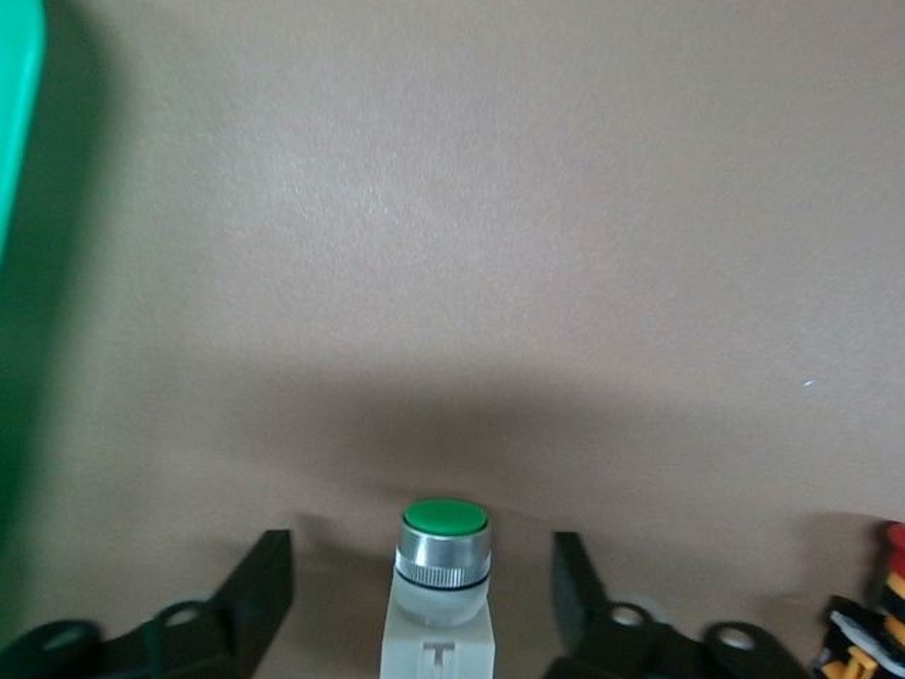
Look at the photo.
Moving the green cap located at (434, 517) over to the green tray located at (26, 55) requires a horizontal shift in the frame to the left.
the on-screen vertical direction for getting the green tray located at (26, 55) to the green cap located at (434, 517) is down
